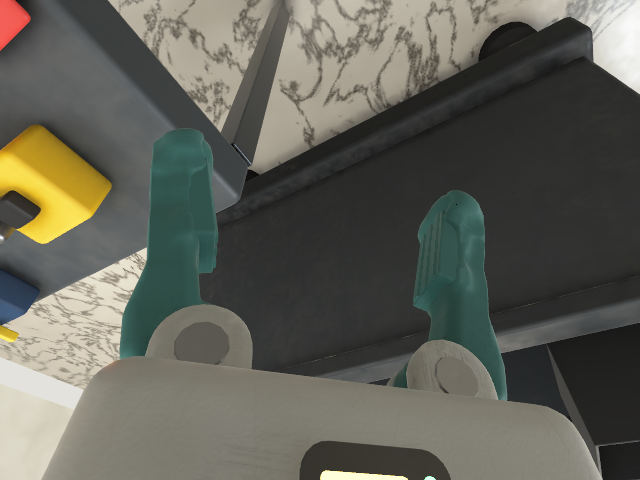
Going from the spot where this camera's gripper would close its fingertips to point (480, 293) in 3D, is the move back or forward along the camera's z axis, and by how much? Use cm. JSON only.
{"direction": "back", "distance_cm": 2.7}

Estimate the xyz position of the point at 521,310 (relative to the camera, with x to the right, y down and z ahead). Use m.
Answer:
(0.315, 0.110, 0.561)

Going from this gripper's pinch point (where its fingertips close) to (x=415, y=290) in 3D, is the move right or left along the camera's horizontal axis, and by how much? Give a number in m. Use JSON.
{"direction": "right", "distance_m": 0.027}

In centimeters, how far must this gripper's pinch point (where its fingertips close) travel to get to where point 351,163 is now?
101.7

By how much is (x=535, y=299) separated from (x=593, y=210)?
0.651 ft

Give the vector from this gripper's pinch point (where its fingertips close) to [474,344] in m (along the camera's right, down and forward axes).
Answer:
(0.034, 0.042, -0.040)

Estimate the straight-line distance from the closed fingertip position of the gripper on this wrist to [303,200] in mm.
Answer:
1016

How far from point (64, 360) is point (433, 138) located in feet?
9.328

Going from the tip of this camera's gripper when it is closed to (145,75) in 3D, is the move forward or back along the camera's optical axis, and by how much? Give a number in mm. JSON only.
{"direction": "forward", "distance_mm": 230}

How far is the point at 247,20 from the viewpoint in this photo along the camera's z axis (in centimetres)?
101.3

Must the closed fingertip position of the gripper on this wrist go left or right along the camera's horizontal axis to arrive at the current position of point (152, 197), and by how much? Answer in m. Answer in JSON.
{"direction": "left", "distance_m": 0.043}

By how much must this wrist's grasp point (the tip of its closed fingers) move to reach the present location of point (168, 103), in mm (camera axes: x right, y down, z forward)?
(-157, -122, 246)

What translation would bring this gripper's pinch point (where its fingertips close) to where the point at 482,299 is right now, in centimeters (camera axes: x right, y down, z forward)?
(4.0, 3.3, -2.9)

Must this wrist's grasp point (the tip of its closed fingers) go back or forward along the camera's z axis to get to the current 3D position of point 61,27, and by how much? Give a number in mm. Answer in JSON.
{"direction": "forward", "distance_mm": 174}

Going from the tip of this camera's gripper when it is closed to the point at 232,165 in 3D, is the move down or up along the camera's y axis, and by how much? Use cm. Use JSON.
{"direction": "up", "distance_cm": 7.3}

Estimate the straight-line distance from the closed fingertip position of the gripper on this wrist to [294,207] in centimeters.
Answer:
101.7

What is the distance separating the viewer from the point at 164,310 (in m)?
0.069

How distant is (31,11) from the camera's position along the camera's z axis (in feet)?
0.943

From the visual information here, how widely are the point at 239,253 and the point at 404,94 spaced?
2.406 ft

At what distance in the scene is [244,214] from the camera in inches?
49.83
